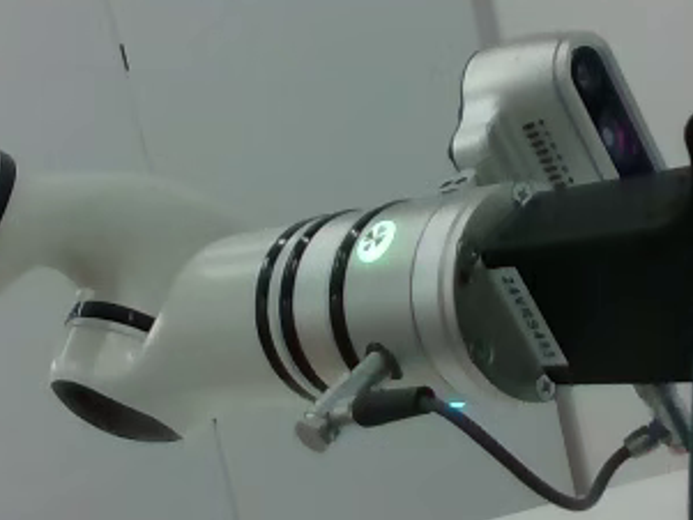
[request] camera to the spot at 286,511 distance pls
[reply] It's roughly 1.37 meters from the lens.
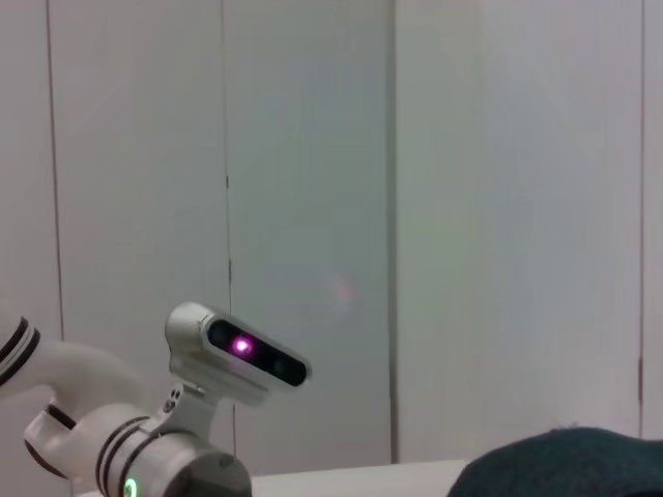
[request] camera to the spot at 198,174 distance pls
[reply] It's roughly 1.27 meters from the lens.
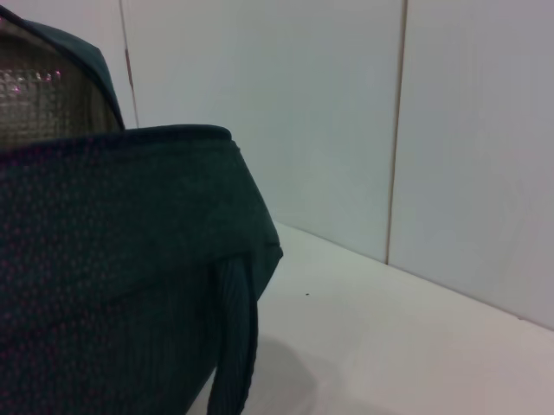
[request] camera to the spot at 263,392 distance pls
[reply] It's roughly 0.31 meters from the lens.
